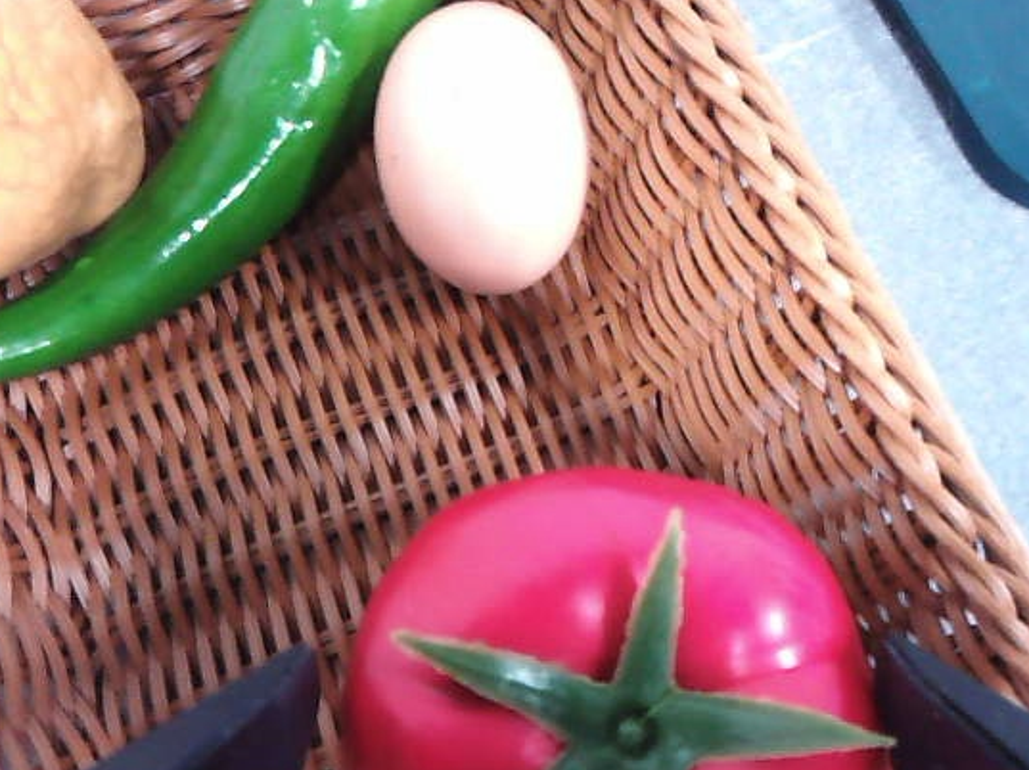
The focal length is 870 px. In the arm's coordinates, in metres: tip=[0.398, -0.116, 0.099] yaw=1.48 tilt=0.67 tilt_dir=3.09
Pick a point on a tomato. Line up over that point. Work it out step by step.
Tomato: at (616, 705)
Going straight down, the gripper lands at: (607, 663)
Offset right in the picture ≈ 0.002 m
Offset up in the picture ≈ -0.006 m
Picture right, in the arm's axes = (cos(yaw), sin(yaw)) = (cos(1.48), sin(1.48)) = (0.091, 0.996)
Picture up, in the arm's axes = (-sin(yaw), cos(yaw)) = (-0.996, 0.091)
Move = offset right × picture right + offset up × picture up = 0.002 × (0.091, 0.996) + (-0.006) × (-0.996, 0.091) = (0.006, 0.001) m
Goal = tip + move = (0.398, -0.116) + (0.006, 0.001) = (0.404, -0.115) m
Distance to move = √(0.006² + 0.001²) = 0.006 m
Already lined up (within 0.02 m)? 0.006 < 0.02, so yes
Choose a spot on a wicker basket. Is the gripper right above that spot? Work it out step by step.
Wicker basket: at (817, 435)
Going straight down, the gripper lands at: (607, 663)
Offset right in the picture ≈ 0.036 m
Offset up in the picture ≈ 0.040 m
Picture right, in the arm's axes = (cos(yaw), sin(yaw)) = (cos(1.48), sin(1.48)) = (0.091, 0.996)
Picture up, in the arm's axes = (-sin(yaw), cos(yaw)) = (-0.996, 0.091)
Move = offset right × picture right + offset up × picture up = 0.036 × (0.091, 0.996) + 0.040 × (-0.996, 0.091) = (-0.037, 0.039) m
Goal = tip + move = (0.398, -0.116) + (-0.037, 0.039) = (0.361, -0.077) m
Distance to move = √((-0.037)² + 0.039²) = 0.054 m
Lined up (within 0.02 m)? 0.054 ≥ 0.02, so no
